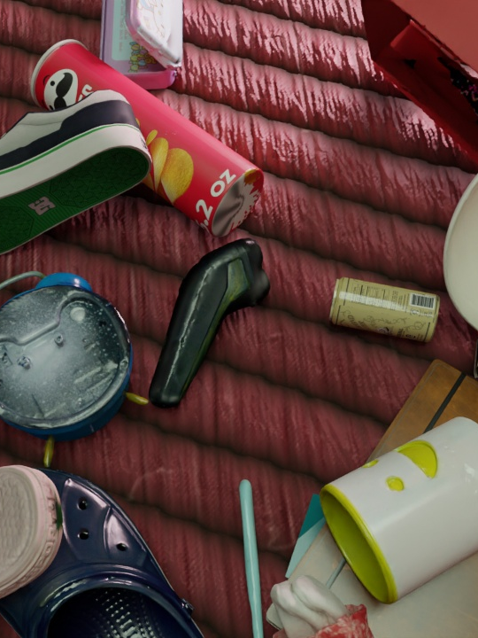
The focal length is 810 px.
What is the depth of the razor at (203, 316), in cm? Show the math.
Edges: (262, 252), (148, 393)
True span parallel to the image plane ≈ 14.2 cm
Apparent span = sqrt((262 - 148)^2 + (393 - 252)^2) = 181 px
Depth = focal length * true span / apparent span = 810 * 14.2 / 181 = 63.5 cm
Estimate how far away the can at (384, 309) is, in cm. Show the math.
Edges: (332, 298), (437, 319)
True span parallel to the image plane ≈ 8.4 cm
Apparent span = sqrt((437 - 332)^2 + (319 - 298)^2) = 107 px
Depth = focal length * true span / apparent span = 810 * 8.4 / 107 = 63.6 cm
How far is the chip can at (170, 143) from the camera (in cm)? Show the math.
Edges: (38, 62), (250, 212)
True span parallel to the image plane ≈ 22.6 cm
Apparent span = sqrt((250 - 38)^2 + (212 - 62)^2) = 260 px
Depth = focal length * true span / apparent span = 810 * 22.6 / 260 = 70.4 cm
